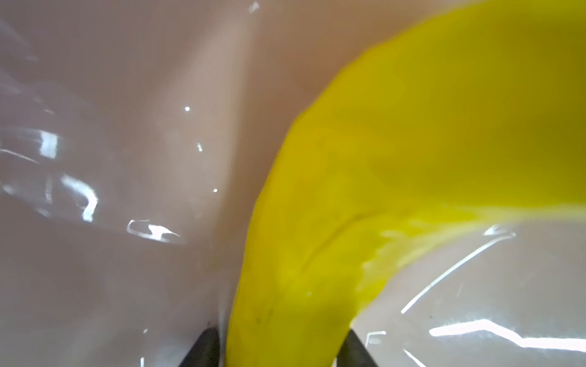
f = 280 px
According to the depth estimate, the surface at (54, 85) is 0.064 metres from the camera.
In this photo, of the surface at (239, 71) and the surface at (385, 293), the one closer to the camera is the surface at (239, 71).
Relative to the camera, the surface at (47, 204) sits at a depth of 0.072 metres.
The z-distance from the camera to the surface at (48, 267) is 0.078 metres.
